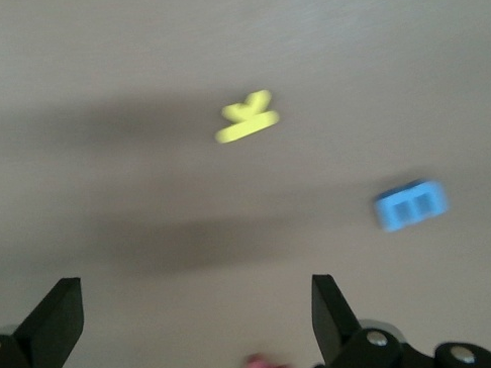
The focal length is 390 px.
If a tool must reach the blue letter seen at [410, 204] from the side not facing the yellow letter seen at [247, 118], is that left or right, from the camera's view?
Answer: Right
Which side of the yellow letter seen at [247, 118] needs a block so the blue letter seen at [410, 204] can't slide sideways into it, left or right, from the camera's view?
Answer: Right
